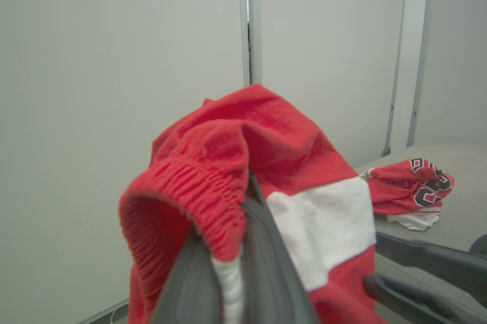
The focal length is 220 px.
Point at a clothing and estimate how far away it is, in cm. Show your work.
Pixel: (411, 184)
Edges: (388, 220), (417, 158)
Apparent size = sqrt((417 - 388)^2 + (220 - 158)^2) = 68 px
True size: about 14.3 cm
Depth = focal length * true size / apparent size = 220 * 14.3 / 68 = 46.3 cm
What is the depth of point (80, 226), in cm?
53.9
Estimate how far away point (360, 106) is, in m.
1.165
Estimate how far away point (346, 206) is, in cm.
11.6
